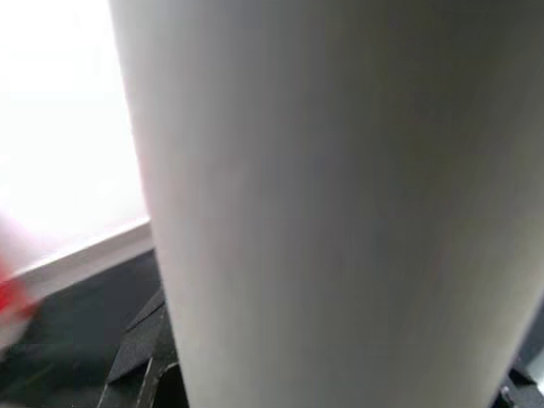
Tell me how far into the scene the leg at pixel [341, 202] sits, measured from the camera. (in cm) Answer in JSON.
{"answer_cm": 4.6}
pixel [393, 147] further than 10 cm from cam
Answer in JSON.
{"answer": false}
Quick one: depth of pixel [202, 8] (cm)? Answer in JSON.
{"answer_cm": 4.0}
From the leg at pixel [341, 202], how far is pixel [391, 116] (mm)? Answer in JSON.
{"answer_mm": 11}
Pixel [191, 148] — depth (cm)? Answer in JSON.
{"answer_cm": 4.7}
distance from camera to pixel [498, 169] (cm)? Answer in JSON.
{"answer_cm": 4.4}
